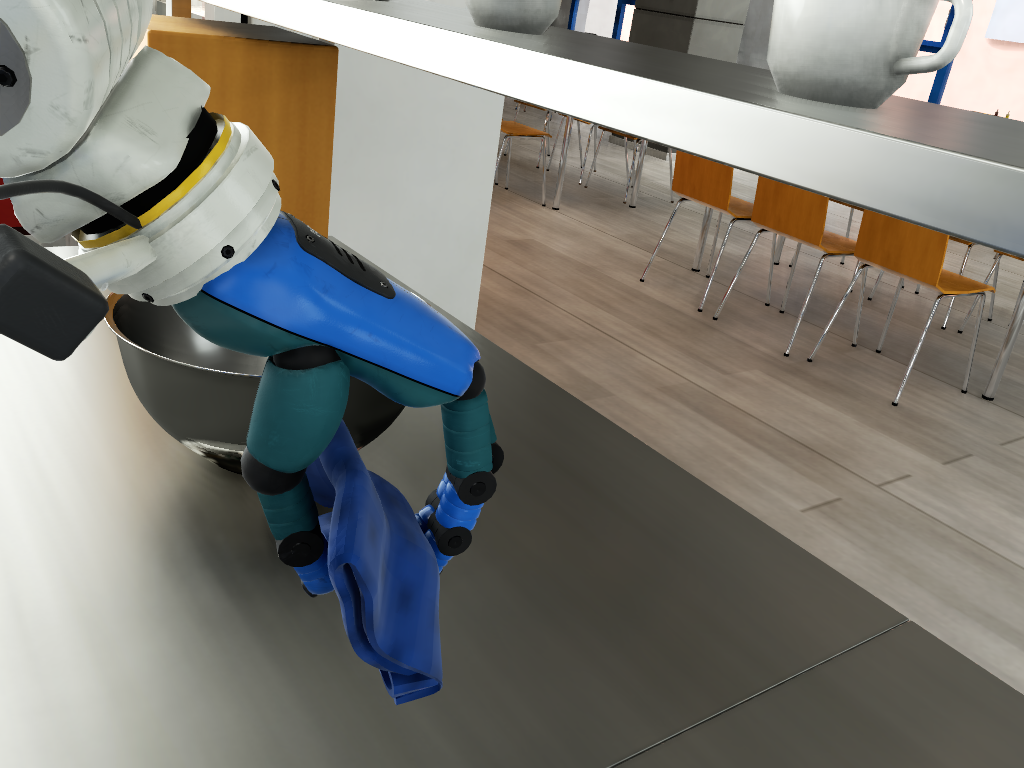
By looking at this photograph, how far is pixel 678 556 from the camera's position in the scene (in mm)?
715

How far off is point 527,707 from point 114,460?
1.303 ft

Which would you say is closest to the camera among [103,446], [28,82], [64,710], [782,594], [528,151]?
[28,82]

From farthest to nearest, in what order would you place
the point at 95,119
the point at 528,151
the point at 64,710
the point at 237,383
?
the point at 528,151 > the point at 237,383 > the point at 64,710 > the point at 95,119

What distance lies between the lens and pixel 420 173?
189.4cm

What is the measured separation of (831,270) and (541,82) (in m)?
5.17

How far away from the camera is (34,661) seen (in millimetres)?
523

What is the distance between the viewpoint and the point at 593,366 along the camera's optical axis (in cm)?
344.8

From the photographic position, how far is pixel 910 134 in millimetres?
375

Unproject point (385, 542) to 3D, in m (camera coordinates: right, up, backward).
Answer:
(-0.044, -0.055, -0.319)

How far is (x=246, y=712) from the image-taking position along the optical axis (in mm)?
510

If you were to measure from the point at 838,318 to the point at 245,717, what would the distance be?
4350 mm

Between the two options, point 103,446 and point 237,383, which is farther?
point 103,446

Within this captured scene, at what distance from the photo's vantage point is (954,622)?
2.24 metres

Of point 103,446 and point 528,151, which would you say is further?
point 528,151

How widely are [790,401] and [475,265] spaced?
1.77 metres

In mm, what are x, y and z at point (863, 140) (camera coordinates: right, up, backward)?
(141, 98, -368)

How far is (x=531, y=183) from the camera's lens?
253.55 inches

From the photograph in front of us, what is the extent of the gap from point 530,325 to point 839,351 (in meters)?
1.38

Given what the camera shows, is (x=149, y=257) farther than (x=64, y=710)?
No

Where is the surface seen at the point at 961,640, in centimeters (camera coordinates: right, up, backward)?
(106.8, -60.9, -217.6)

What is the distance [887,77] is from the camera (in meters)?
0.46

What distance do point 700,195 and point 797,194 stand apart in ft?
1.93
